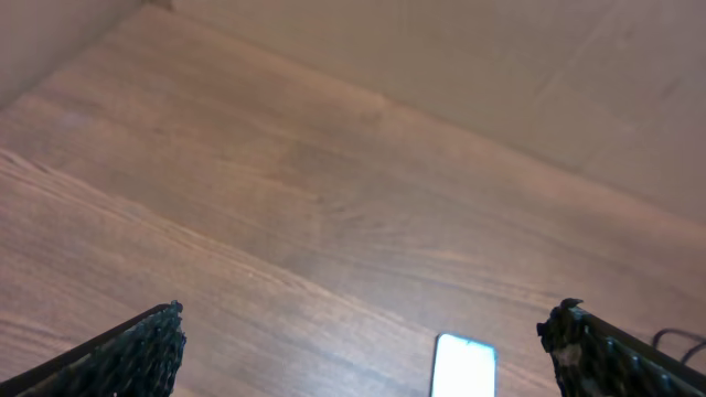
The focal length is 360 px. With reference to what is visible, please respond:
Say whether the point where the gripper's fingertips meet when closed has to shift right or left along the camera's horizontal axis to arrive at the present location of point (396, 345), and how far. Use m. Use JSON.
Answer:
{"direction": "right", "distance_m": 0.053}

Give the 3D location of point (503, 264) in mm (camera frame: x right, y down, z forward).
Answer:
(220, 96, 525)

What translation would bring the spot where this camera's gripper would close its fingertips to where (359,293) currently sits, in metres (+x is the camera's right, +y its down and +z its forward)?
(0.007, 0.089, 0.369)

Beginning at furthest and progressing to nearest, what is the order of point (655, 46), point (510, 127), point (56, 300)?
point (510, 127)
point (655, 46)
point (56, 300)

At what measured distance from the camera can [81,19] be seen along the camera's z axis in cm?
58.9

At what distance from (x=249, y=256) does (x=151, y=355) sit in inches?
15.66

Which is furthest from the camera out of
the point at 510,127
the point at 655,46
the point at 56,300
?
the point at 510,127

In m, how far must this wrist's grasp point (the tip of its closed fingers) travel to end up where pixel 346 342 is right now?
0.365

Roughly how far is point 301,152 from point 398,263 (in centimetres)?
22.6

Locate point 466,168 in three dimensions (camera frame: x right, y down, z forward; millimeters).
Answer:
(189, -52, 607)

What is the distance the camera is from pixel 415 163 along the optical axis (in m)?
0.592

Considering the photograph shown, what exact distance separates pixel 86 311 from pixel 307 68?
1.642 ft

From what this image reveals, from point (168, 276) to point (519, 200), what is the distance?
53.2cm

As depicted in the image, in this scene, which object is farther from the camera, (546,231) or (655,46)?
(546,231)

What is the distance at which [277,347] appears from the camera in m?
0.416

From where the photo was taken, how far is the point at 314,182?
54.0cm

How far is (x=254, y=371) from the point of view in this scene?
0.400 metres

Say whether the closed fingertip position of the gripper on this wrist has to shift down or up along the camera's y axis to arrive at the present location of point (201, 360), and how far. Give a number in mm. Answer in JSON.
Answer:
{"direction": "down", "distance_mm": 146}

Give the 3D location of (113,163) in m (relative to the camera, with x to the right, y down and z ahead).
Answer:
(-0.338, -0.050, 0.498)

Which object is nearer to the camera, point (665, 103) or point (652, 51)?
point (652, 51)

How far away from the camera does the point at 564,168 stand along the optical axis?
0.644 m

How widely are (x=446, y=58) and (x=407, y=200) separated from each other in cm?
23.7

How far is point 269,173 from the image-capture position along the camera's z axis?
0.534 m

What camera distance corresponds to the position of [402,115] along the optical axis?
64.4 centimetres

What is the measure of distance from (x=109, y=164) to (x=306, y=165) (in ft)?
0.898

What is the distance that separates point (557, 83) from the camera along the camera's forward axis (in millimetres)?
542
